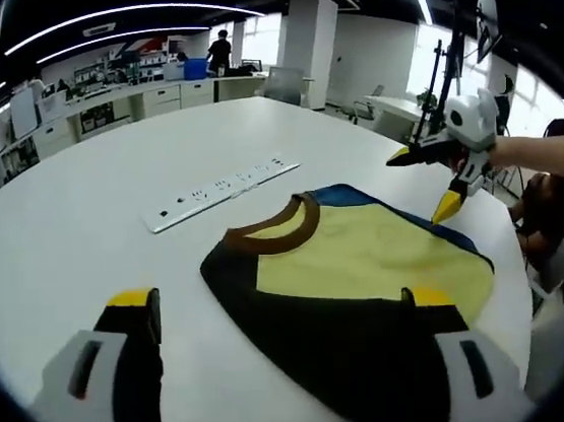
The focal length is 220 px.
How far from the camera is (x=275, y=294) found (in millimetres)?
191

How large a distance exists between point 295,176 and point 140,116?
215.6 cm

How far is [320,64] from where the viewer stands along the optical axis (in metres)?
3.424

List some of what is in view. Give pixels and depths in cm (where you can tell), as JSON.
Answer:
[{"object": "table", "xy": [75, 226]}, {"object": "power strip", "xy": [223, 192], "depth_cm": 32.0}, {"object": "shirt", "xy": [350, 287], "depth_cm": 20.6}]

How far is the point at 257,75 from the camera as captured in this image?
2.361 m

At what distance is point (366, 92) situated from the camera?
3941 mm

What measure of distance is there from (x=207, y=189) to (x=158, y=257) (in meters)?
0.143

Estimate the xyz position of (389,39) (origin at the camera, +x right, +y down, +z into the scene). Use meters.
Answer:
(2.314, -3.591, 2.983)

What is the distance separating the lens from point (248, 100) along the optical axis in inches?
34.88

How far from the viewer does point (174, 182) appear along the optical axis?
0.329 m

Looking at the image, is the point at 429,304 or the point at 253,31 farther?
the point at 253,31

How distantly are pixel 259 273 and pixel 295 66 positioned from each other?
4395mm

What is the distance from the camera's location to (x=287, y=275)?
0.215m

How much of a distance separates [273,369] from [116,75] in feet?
19.549

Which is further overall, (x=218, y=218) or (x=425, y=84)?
(x=425, y=84)

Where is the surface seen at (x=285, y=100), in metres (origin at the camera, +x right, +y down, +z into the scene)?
(0.042, -1.361, 2.409)

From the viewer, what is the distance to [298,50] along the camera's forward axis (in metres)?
3.285

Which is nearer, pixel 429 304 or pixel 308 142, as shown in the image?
pixel 429 304
